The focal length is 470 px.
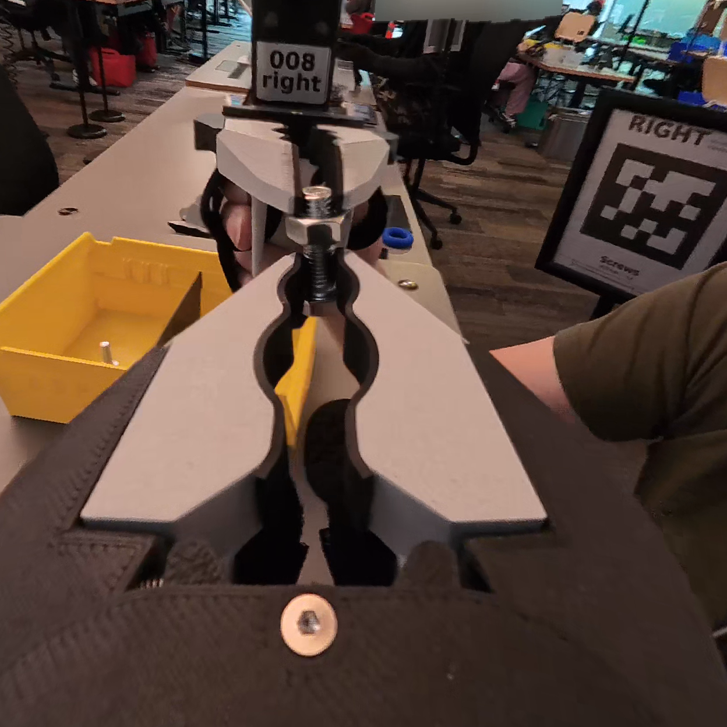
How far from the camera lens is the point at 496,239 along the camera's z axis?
8.524ft

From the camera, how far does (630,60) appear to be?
15.894ft

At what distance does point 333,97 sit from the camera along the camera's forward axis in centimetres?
174.1

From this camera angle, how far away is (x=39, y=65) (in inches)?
149.58

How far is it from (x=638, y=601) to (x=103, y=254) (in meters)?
0.607

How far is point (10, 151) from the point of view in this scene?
91.3 cm

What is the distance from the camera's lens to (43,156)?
1.024m

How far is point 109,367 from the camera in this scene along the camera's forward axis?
37.9 centimetres

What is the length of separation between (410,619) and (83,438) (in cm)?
5.6

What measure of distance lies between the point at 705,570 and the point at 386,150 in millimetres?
384

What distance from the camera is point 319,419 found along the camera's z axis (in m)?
0.497

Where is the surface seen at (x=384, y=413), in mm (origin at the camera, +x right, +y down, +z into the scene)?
(3, 8, 83)

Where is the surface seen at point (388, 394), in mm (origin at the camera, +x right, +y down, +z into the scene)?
(4, 5, 86)

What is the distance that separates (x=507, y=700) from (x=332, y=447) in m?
0.427

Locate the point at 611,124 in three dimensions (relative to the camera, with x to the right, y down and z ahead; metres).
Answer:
(0.355, -0.348, 0.668)

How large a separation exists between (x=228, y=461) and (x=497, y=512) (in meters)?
0.040

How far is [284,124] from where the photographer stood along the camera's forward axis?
0.208 m
